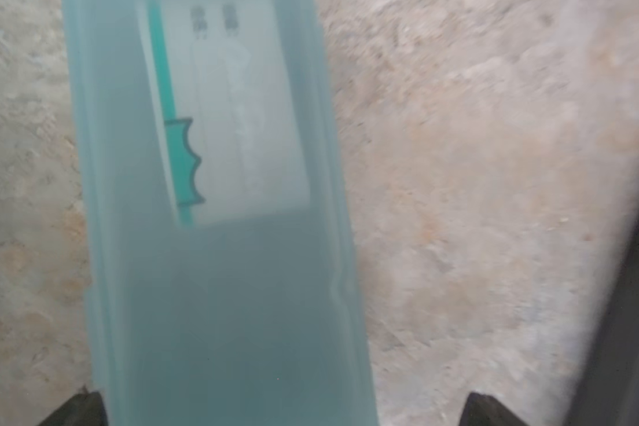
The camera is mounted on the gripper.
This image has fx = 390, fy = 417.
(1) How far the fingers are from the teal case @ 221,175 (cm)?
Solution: 5.8
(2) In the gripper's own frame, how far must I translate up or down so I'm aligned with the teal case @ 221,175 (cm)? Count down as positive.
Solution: -4.1
